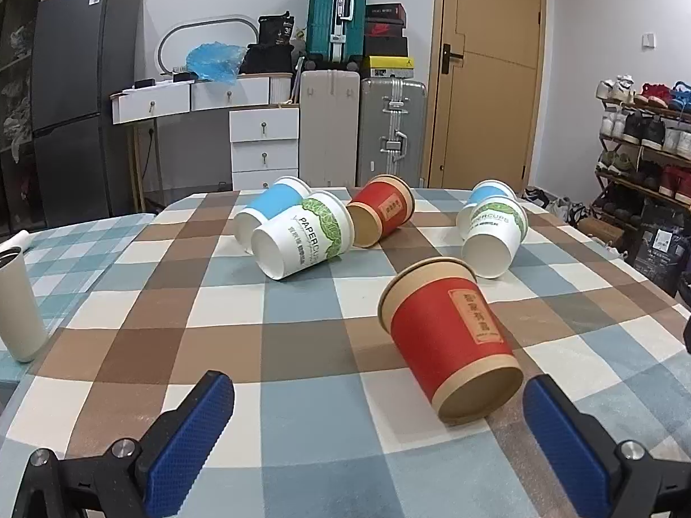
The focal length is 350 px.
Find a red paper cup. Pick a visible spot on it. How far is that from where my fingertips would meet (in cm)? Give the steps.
Where the fingertips would meet: pixel (378, 369), depth ≈ 13.1 cm
Red paper cup: pixel (452, 338), depth ≈ 19.6 cm
Forward = object depth - fingertip depth = 19.6 - 13.1 = 6.5 cm
Right of the fingertips ≈ 4.2 cm
Down from the fingertips ≈ -0.1 cm
Straight-line distance = √(forward² + right² + down²) = √(6.5² + 4.2² + (-0.1)²) = 7.7 cm
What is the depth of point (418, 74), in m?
2.19
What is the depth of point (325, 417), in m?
0.21
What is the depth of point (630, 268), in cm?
43.5
